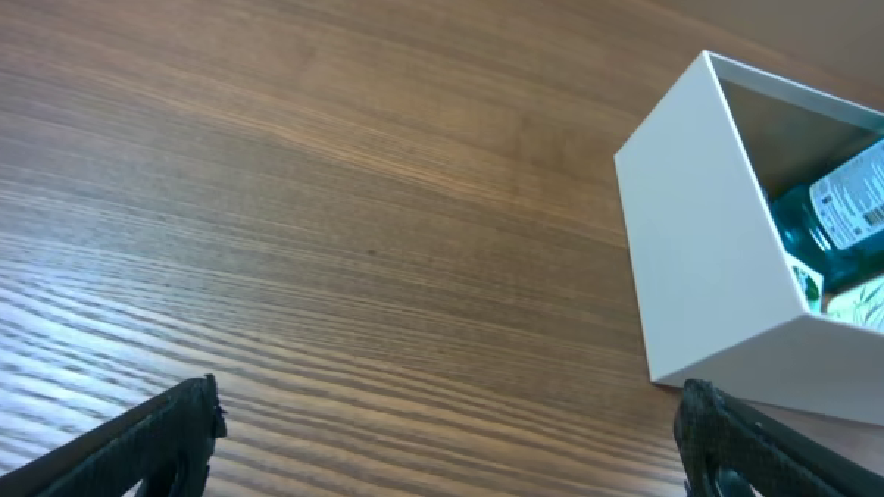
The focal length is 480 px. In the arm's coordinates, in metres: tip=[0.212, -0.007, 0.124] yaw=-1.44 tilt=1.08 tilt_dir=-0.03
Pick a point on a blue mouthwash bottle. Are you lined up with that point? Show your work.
Blue mouthwash bottle: at (846, 216)
Going straight down, the gripper lands at: (356, 483)
Gap right in the picture ≈ 0.312 m
Gap up in the picture ≈ 0.169 m
Picture right, in the arm's axes = (cos(yaw), sin(yaw)) = (cos(-1.44), sin(-1.44)) = (0.130, -0.991)
Picture up, in the arm's axes = (-sin(yaw), cos(yaw)) = (0.991, 0.130)
Move = gap right * picture right + gap up * picture up = 0.312 * (0.130, -0.991) + 0.169 * (0.991, 0.130) = (0.208, -0.287) m
Target = tip + move = (0.212, -0.007) + (0.208, -0.287) = (0.420, -0.294) m
Length of the move = sqrt(0.208^2 + (-0.287)^2) = 0.354 m
Lined up (within 0.02 m)? 0.354 >= 0.02, so no
